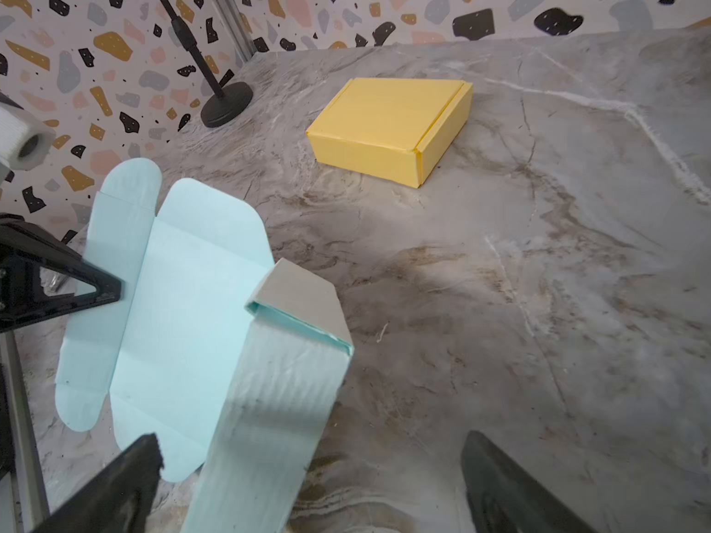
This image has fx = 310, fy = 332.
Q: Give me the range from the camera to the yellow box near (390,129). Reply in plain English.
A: Judging by eye, the yellow box near (390,129) is 32.1 cm from the camera.
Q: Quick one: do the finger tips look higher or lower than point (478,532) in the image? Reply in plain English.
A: The finger tips are higher in the image.
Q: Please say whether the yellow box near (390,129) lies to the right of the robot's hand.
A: yes
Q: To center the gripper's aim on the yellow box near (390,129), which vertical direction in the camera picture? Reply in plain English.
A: Aiming the end effector at the yellow box near (390,129) requires, in the camera image, a move up.
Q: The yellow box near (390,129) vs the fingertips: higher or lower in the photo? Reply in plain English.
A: The yellow box near (390,129) is higher in the photo.
